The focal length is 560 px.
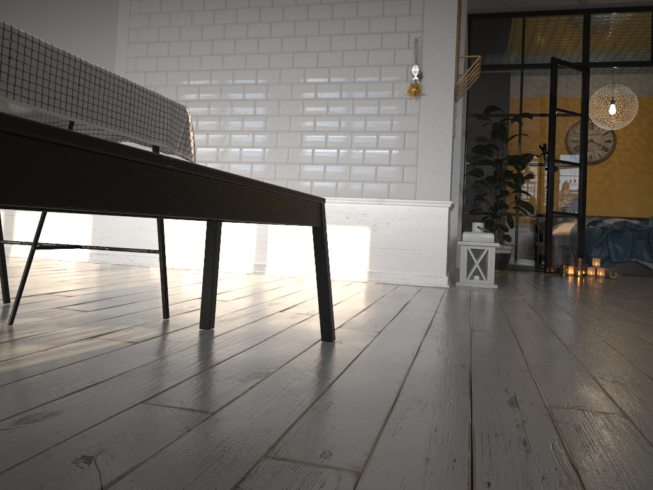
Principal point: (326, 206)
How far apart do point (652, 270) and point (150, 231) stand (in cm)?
559

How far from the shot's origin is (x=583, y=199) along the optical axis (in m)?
6.26

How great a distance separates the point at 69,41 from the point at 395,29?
9.05ft

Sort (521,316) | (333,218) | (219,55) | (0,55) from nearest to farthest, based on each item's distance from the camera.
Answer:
1. (0,55)
2. (521,316)
3. (333,218)
4. (219,55)

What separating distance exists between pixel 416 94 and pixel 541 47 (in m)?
3.27

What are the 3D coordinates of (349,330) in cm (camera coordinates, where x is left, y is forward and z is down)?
(-8, 204, 45)

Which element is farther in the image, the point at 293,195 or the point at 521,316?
the point at 521,316

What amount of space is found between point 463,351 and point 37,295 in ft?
6.25

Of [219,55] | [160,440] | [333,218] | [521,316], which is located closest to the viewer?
[160,440]

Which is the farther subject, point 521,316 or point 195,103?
point 195,103

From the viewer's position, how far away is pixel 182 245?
14.5 ft

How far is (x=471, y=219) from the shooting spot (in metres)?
6.58

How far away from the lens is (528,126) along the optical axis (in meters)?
6.48

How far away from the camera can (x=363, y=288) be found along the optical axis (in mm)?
3557

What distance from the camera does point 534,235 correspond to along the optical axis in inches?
252

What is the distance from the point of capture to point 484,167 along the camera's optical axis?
6575 millimetres

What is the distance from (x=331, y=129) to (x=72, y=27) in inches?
97.2

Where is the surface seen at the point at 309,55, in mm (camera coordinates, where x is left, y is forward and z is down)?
(126, 4205, -1127)

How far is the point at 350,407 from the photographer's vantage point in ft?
3.76

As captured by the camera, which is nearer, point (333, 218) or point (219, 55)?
point (333, 218)

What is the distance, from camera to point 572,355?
1776 millimetres

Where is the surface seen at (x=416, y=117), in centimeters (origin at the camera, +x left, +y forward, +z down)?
(-64, 399, -63)

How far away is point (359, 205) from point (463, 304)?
1305mm
